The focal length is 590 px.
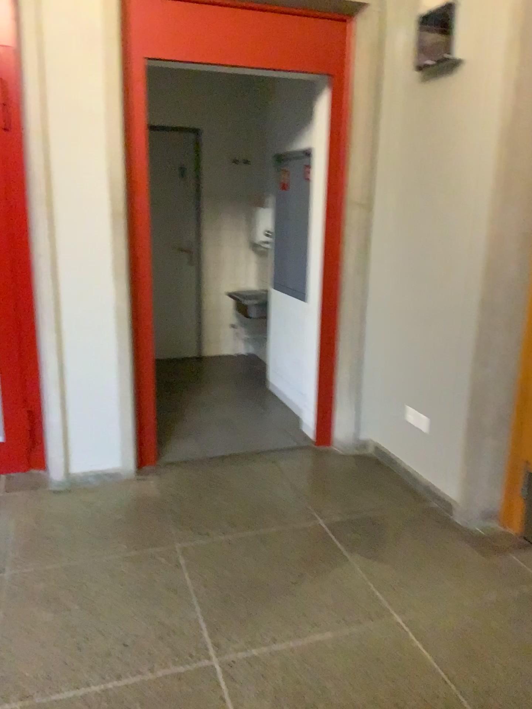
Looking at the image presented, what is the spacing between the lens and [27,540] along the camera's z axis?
2.53m

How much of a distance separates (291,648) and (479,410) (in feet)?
4.24

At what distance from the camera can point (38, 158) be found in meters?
2.67

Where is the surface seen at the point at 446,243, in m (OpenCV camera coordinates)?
(0.86, -0.49, 2.81)

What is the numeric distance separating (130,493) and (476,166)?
223 centimetres

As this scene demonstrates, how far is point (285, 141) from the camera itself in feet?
13.5

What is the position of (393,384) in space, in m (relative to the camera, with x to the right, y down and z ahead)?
(0.72, 0.22, 3.33)

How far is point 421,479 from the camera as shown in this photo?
10.1 feet

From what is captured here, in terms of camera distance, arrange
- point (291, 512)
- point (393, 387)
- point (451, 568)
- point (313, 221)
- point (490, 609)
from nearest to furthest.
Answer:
point (490, 609) → point (451, 568) → point (291, 512) → point (393, 387) → point (313, 221)

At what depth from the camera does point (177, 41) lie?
2.81 meters

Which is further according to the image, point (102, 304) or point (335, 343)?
point (335, 343)

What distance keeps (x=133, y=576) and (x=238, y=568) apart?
41 centimetres

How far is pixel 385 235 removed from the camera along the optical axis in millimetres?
3252

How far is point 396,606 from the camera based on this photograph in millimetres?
2172

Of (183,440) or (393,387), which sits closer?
(393,387)

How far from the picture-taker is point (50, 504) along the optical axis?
2.83 metres

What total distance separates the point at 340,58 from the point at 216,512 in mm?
2381

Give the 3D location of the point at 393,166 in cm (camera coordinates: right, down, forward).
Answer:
(69, -96, 315)

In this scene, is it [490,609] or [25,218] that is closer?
[490,609]

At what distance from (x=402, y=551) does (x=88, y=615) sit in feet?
4.22

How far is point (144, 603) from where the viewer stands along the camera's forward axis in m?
2.15

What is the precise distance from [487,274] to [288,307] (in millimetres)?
1897

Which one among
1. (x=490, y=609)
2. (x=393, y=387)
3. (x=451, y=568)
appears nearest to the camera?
(x=490, y=609)
